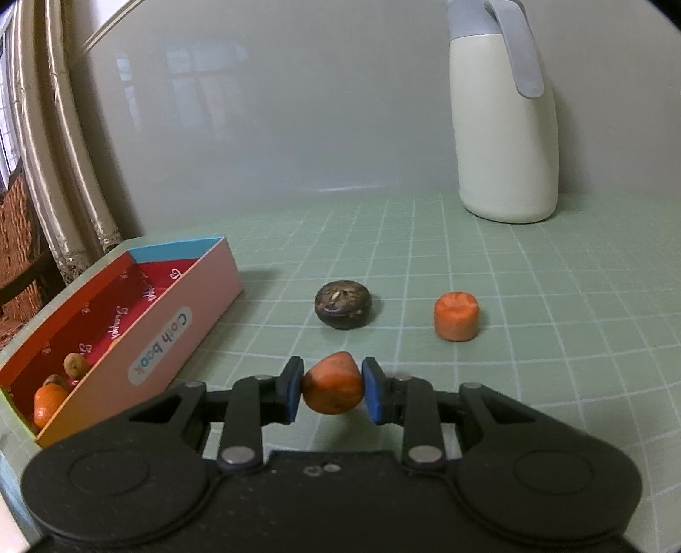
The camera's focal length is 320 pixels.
With the orange carrot chunk as the destination, does the tall white thermos jug travel closer to the camera or farther from the camera?
=> closer
Toward which side of the frame must the open colourful box at [187, 293] be moved to get to the dark brown round fruit at [344, 303]? Say left or right.
=> right
Is the dark brown round fruit at [344, 303] less than 6 cm wide from edge to edge? True or false?
=> true
